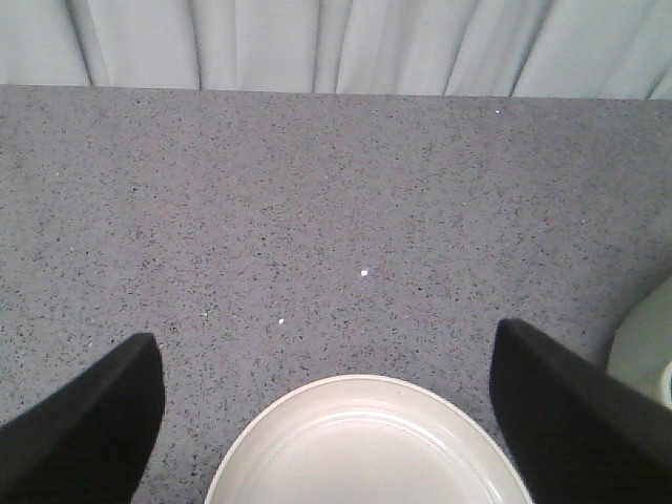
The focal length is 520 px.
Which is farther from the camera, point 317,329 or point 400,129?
point 400,129

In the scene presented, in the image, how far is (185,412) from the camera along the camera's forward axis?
36.0cm

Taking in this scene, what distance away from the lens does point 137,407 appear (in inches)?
4.08

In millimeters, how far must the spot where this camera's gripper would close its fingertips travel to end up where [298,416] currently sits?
241

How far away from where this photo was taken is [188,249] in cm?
45.1

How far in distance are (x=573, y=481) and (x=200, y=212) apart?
425 millimetres

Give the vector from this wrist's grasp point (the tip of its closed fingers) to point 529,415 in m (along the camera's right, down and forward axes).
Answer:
(0.040, 0.006, -0.019)

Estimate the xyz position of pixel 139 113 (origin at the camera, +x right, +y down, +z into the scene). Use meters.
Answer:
(-0.199, -0.125, 0.561)

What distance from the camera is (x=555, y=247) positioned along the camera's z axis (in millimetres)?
483

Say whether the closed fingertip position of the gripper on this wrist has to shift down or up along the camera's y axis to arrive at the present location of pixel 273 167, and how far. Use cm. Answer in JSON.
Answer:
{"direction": "up", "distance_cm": 9.3}

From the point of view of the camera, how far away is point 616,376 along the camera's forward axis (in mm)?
354

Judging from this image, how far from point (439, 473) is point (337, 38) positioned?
1.443 ft

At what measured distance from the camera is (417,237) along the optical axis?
479 mm

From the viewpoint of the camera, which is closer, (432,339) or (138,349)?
(138,349)

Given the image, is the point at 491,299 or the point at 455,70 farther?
the point at 455,70

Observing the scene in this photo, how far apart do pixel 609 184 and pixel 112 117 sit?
1.733ft

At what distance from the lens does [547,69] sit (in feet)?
1.996

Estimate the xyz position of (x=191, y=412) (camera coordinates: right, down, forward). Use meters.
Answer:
(-0.091, 0.126, 0.360)

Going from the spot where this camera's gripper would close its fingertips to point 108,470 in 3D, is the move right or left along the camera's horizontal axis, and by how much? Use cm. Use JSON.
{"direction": "left", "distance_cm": 3.8}

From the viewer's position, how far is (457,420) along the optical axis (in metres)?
0.343

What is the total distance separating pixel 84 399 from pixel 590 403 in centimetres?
8.2

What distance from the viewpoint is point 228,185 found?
505mm

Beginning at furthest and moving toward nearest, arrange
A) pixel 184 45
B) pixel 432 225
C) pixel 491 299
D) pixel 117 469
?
pixel 184 45 > pixel 432 225 > pixel 491 299 > pixel 117 469

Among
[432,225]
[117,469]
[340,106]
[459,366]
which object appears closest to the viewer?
[117,469]

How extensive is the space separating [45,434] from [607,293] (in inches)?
18.62

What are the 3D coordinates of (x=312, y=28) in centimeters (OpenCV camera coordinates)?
(-1.2, -21.5, 55.5)
